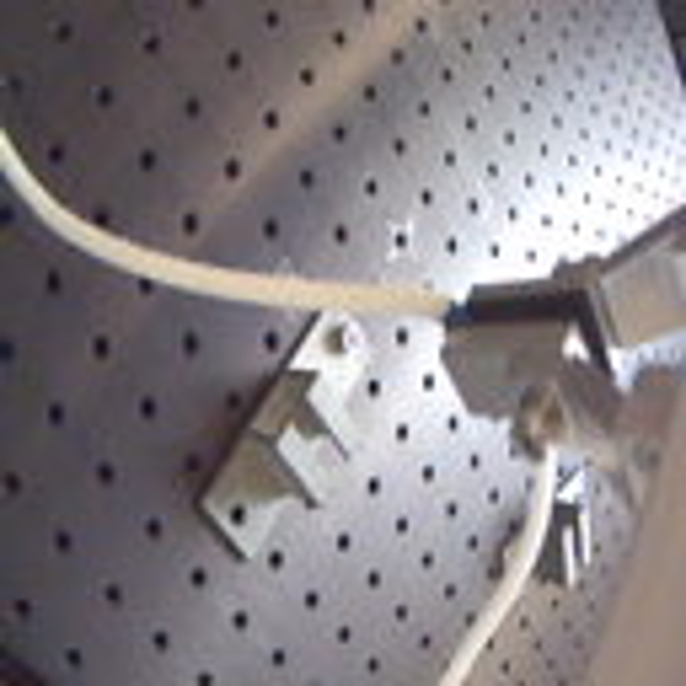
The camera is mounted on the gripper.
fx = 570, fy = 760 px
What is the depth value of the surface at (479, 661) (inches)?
About 12.2 in
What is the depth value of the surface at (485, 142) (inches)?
About 11.9 in
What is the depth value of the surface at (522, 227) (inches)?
About 12.7 in
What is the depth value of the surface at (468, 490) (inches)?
About 11.8 in
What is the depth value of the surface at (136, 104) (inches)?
About 7.6 in
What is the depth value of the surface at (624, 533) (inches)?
About 16.3 in
